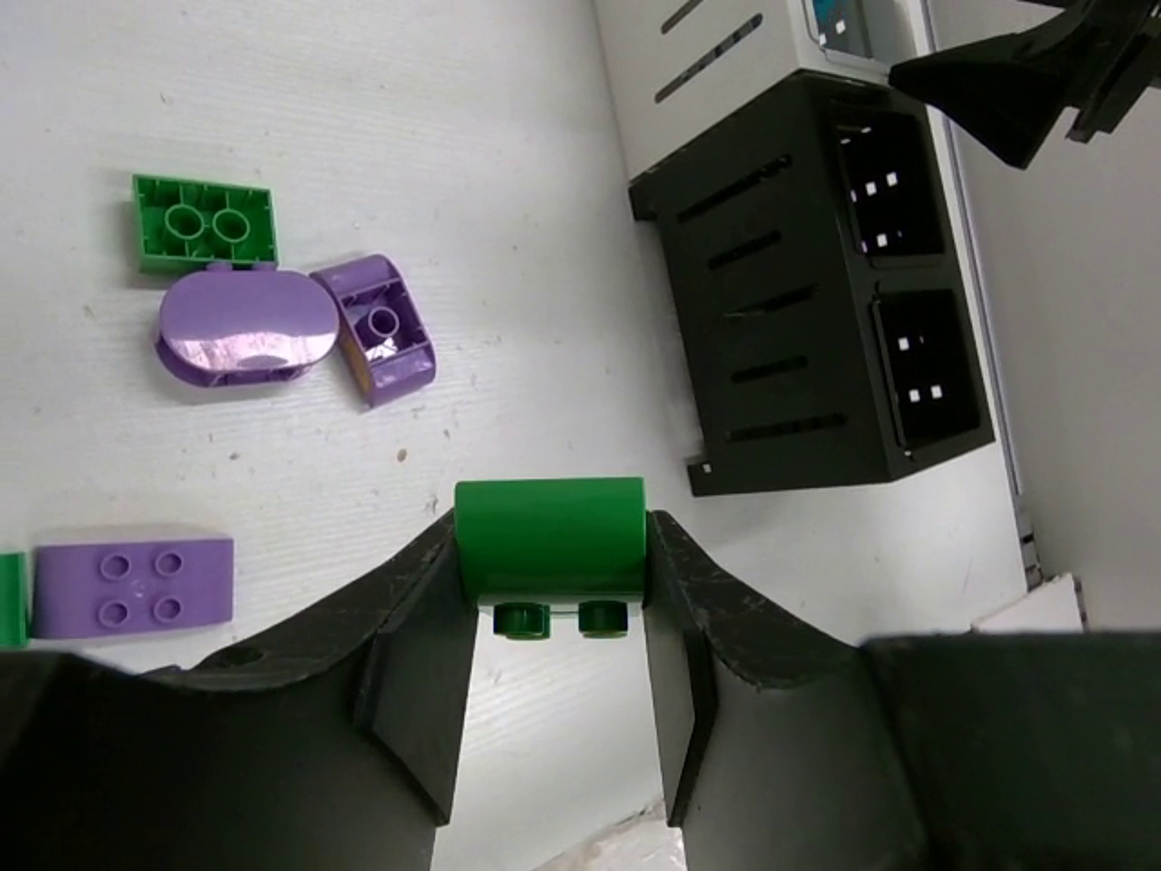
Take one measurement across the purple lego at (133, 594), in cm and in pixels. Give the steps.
Real span ≈ 3.1 cm
Edge pixels: (131, 544), (135, 632)
Span in the image = √((135 − 131)² + (632 − 544)²) = 88 px
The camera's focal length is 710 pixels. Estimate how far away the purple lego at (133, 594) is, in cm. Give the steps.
Depth = focal length × real span ÷ span in the image = 710 × 3.1 ÷ 88 = 25.0 cm
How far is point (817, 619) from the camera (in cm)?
47.6
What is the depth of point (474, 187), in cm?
36.1
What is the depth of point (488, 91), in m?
0.372
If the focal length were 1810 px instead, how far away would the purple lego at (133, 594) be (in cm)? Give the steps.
Depth = focal length × real span ÷ span in the image = 1810 × 3.1 ÷ 88 = 63.8 cm
